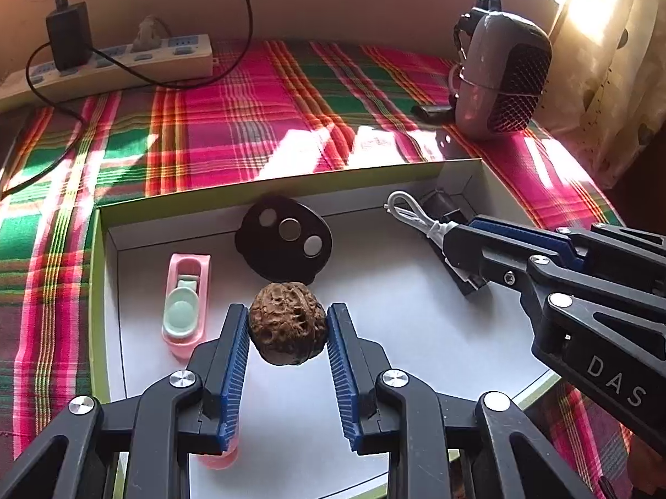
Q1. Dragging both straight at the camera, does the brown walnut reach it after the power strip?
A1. no

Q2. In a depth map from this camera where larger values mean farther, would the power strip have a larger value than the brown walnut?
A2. yes

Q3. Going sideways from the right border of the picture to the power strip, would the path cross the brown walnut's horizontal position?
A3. yes

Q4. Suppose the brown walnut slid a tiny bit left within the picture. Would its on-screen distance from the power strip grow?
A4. no

